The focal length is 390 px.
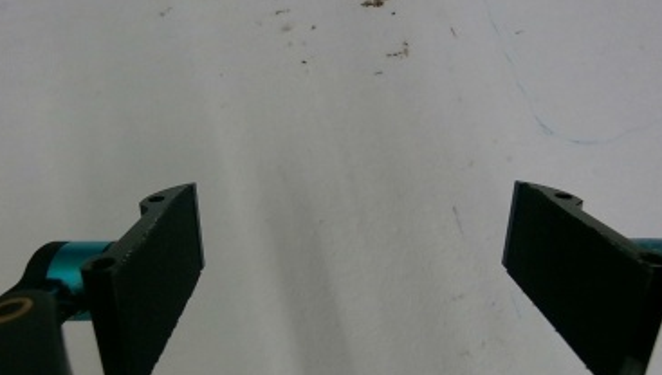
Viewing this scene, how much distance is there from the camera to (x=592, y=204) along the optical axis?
0.719 ft

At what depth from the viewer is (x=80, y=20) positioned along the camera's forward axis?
20.5 cm

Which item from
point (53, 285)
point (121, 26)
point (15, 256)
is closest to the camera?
point (53, 285)

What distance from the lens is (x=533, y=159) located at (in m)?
0.219

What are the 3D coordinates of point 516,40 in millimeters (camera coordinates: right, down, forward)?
(107, -85, 229)

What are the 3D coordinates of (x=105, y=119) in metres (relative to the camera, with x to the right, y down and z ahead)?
(-0.119, -0.036, 0.199)

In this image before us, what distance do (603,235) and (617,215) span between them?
0.180m

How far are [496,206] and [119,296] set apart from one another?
0.195m

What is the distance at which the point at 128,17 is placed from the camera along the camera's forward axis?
0.208 m

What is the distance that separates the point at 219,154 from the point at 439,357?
15.2cm

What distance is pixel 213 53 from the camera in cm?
21.0

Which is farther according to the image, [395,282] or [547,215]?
[395,282]

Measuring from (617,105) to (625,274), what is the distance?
0.676ft

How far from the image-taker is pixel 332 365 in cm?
19.3

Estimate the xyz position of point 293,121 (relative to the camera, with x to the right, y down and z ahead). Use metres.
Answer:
(-0.021, -0.035, 0.209)

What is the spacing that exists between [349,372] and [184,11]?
209 mm

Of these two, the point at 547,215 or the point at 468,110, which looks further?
the point at 468,110

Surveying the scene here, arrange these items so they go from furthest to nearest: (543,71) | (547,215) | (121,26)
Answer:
(543,71), (121,26), (547,215)

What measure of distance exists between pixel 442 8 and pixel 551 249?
183 millimetres

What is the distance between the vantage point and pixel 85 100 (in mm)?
199

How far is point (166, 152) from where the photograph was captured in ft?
0.655

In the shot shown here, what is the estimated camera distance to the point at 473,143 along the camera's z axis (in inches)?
8.56

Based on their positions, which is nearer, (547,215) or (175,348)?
(547,215)
